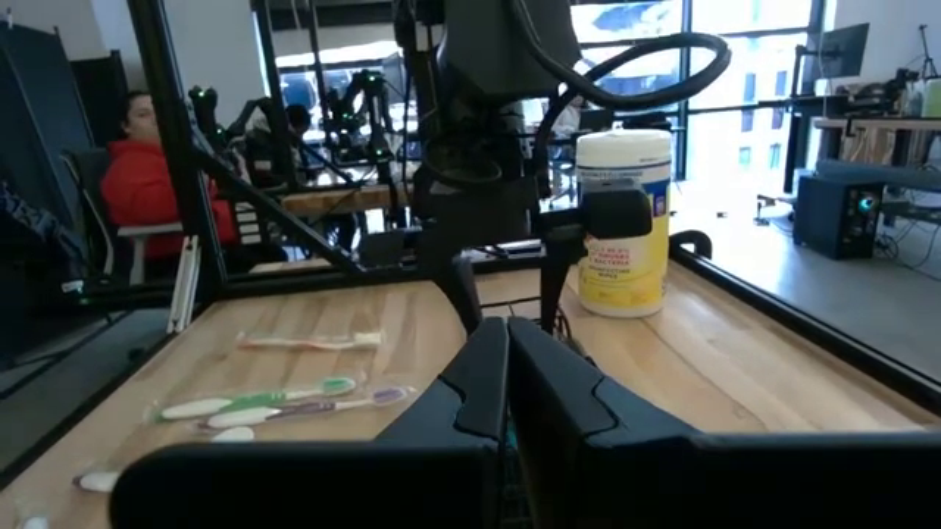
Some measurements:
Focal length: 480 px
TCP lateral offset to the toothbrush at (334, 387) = left 0.14 m
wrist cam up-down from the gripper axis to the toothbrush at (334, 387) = down 0.22 m
